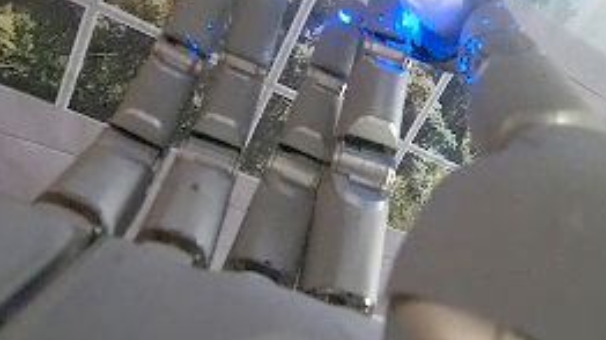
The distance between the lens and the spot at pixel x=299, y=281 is 11.3 cm.
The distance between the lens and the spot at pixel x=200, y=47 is 13.5 cm.
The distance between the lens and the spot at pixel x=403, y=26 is 13.4 cm.
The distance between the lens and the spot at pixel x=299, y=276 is 11.4 cm.
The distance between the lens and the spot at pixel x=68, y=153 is 60.5 cm.
